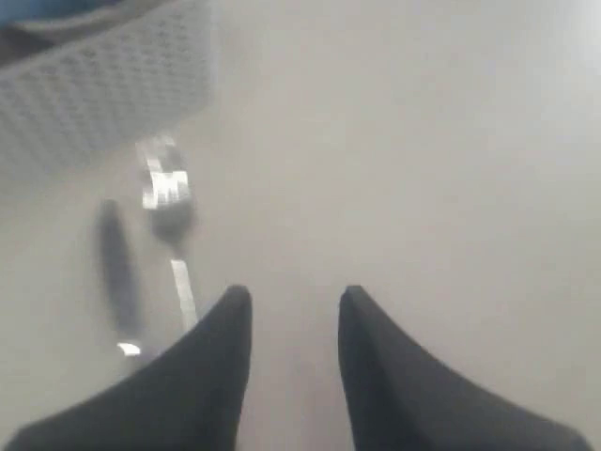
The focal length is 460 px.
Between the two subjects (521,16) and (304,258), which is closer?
(304,258)

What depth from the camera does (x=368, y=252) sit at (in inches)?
10.96

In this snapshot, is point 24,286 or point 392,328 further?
point 24,286

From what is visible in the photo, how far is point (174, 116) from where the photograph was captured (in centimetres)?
31.9

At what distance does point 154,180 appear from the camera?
30.9cm

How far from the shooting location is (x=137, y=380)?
0.234 feet

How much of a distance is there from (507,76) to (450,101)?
5.0 cm

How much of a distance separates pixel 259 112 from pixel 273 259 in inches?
4.65

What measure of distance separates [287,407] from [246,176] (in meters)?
0.144

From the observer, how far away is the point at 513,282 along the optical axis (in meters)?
0.266

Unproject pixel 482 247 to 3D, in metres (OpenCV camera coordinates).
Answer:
(0.109, 0.025, 0.276)

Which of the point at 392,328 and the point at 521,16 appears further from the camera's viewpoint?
the point at 521,16

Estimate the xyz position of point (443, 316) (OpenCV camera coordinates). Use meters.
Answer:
(0.081, 0.062, 0.259)

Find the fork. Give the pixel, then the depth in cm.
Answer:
[170,197], 30.1 cm

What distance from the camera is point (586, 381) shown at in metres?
0.243

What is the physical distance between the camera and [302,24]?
0.382 meters

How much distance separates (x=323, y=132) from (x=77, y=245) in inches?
6.90

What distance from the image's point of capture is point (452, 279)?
269 mm
